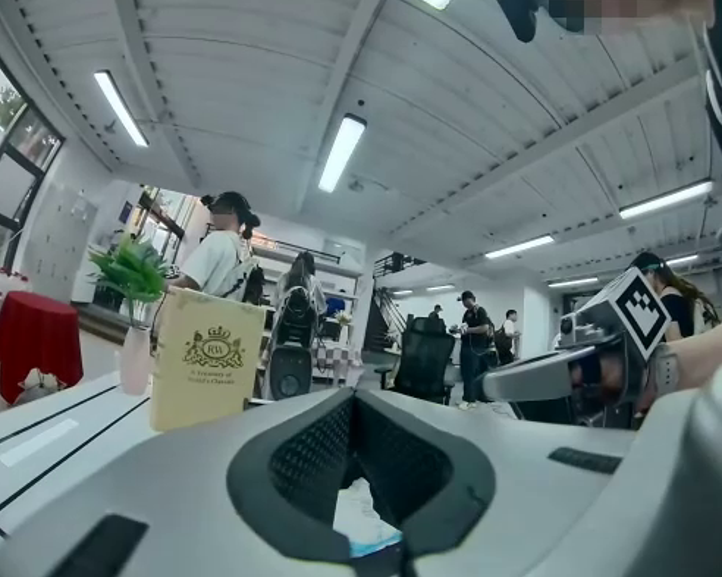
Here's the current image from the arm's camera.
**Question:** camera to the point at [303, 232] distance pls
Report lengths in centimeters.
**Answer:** Around 560.1 cm.

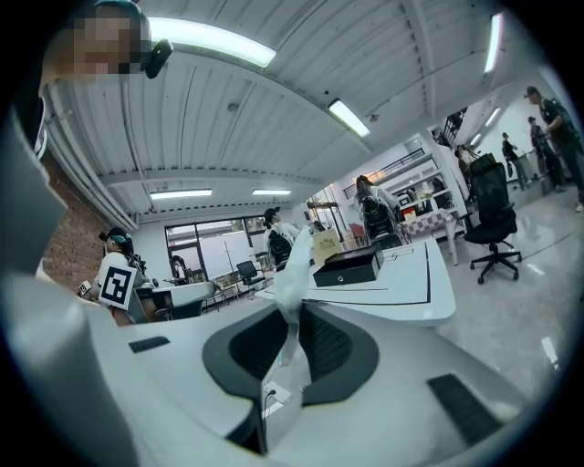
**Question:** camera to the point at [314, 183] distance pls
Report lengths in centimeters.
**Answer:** Around 443.7 cm.

